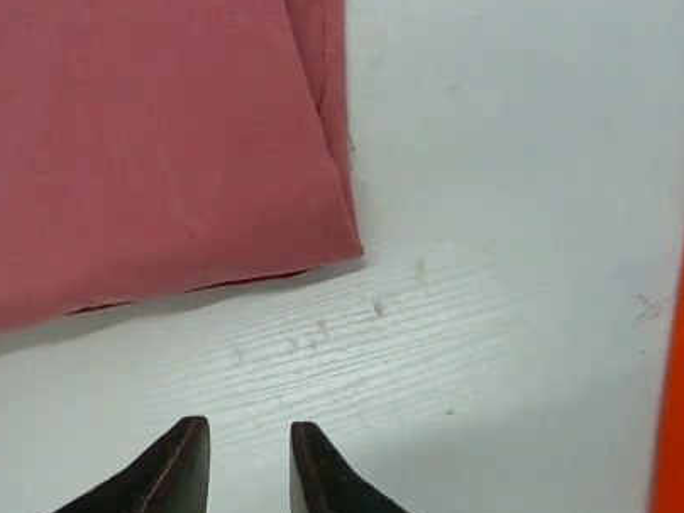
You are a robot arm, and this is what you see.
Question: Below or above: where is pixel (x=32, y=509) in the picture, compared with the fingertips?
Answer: below

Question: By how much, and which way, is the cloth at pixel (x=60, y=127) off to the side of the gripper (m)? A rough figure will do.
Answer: left by 0.10m

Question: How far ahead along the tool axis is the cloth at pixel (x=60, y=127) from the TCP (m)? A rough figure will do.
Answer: 0.20m

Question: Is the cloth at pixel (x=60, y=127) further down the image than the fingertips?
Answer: no

